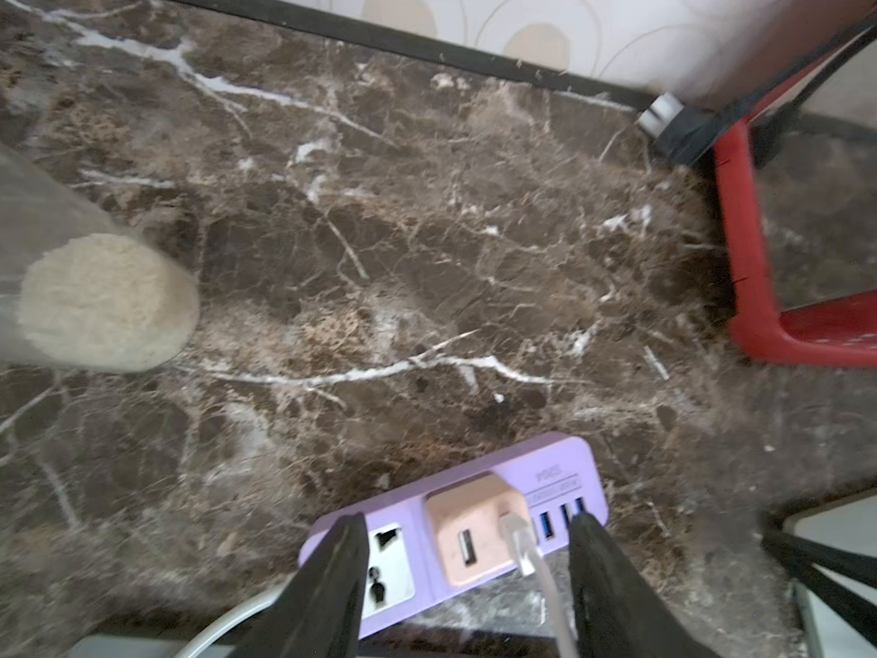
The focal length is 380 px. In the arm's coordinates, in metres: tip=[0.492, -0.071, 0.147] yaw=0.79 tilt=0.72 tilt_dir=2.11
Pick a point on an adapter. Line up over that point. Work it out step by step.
Adapter: at (475, 533)
Where the gripper would land: (417, 465)
Offset right in the picture: about 0.016 m
Offset up in the picture: about -0.015 m
Picture right, in the arm's axes = (cos(yaw), sin(yaw)) = (cos(0.79), sin(0.79)) = (0.704, 0.710)
Picture up, in the arm's axes = (-sin(yaw), cos(yaw)) = (-0.710, 0.704)
Move = offset right * picture right + offset up * picture up = 0.016 * (0.704, 0.710) + (-0.015) * (-0.710, 0.704) = (0.022, 0.001) m
New position = tip + move = (0.492, -0.071) + (0.022, 0.001) = (0.514, -0.070) m
Length of the move = sqrt(0.022^2 + 0.001^2) = 0.022 m
Lined up before the move (within 0.02 m)? 0.022 >= 0.02, so no
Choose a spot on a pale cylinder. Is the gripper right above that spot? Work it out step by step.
Pale cylinder: at (101, 301)
Where the gripper would land: (417, 465)
Offset right in the picture: about -0.129 m
Offset up in the picture: about 0.068 m
Picture right, in the arm's axes = (cos(yaw), sin(yaw)) = (cos(0.79), sin(0.79)) = (0.704, 0.710)
Picture up, in the arm's axes = (-sin(yaw), cos(yaw)) = (-0.710, 0.704)
Move = offset right * picture right + offset up * picture up = -0.129 * (0.704, 0.710) + 0.068 * (-0.710, 0.704) = (-0.139, -0.044) m
New position = tip + move = (0.492, -0.071) + (-0.139, -0.044) = (0.353, -0.115) m
Length of the move = sqrt((-0.139)^2 + (-0.044)^2) = 0.146 m
Lined up (within 0.02 m)? 0.146 >= 0.02, so no
